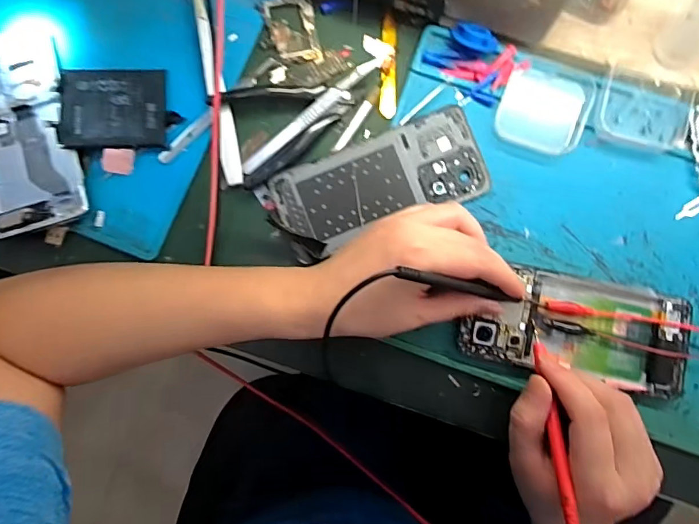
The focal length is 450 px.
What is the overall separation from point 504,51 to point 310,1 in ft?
0.53

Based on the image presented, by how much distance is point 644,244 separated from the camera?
1.096ft

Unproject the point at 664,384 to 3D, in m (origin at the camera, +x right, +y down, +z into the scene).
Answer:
(0.222, 0.086, 0.314)

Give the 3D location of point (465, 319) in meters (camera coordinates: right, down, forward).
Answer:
(0.085, 0.042, 0.327)

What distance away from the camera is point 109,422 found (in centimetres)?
99.9

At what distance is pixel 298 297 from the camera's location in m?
0.29

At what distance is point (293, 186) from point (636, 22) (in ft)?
1.00

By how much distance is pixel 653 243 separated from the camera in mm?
334

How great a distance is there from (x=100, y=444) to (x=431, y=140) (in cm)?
100.5

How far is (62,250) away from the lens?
35.0 centimetres

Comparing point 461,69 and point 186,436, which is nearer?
point 461,69

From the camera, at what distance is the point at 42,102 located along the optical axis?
1.189 ft

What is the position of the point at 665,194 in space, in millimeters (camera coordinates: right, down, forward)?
(239, -51, 338)

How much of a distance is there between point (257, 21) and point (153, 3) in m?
0.09

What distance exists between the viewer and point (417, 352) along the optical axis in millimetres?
331

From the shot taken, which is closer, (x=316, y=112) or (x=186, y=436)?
(x=316, y=112)

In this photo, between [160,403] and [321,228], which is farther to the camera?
[160,403]

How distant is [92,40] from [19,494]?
332mm

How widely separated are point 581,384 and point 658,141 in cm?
19.8

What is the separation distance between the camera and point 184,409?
110.1cm

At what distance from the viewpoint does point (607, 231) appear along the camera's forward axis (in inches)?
13.24
